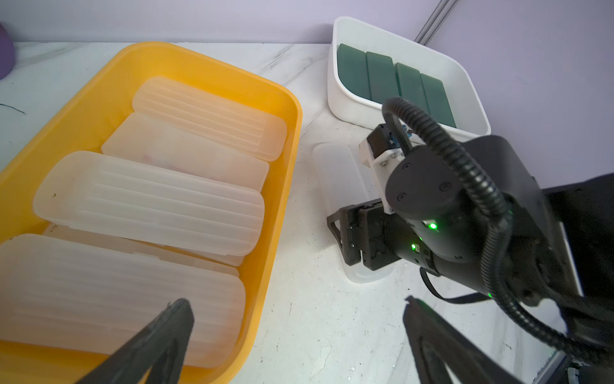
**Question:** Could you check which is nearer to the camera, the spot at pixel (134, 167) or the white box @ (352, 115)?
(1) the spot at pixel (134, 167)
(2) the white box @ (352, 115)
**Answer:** (1) the spot at pixel (134, 167)

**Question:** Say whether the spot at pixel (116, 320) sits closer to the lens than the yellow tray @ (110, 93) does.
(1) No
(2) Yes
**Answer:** (2) Yes

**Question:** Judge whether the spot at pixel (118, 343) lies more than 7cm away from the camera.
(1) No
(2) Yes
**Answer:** (2) Yes

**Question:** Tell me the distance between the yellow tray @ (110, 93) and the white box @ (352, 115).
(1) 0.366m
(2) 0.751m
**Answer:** (1) 0.366m

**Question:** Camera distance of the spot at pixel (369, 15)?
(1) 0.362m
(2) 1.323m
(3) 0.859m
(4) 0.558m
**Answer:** (4) 0.558m

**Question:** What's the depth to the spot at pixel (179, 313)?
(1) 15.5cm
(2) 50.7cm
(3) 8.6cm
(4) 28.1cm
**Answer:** (3) 8.6cm

